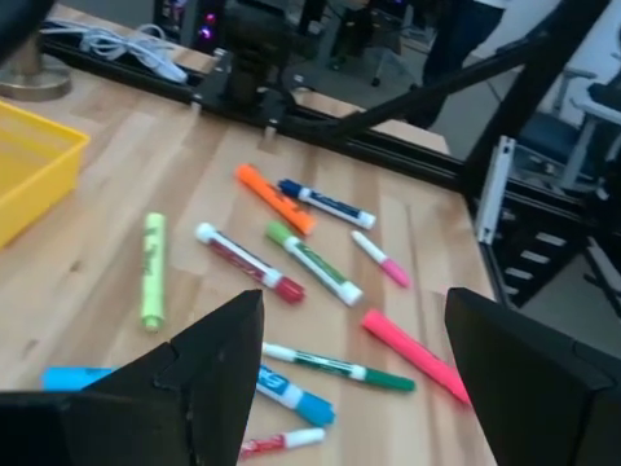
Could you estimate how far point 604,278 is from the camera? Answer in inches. Roughly 89.4 inches.
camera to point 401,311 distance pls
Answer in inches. About 16.6 inches.
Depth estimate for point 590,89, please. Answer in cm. It's roughly 187.5 centimeters from the lens.
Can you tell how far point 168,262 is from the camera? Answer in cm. Roughly 38.3 centimeters from the viewpoint.
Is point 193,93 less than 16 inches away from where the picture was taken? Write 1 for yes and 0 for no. 0
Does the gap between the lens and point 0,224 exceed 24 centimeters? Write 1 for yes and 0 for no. 1
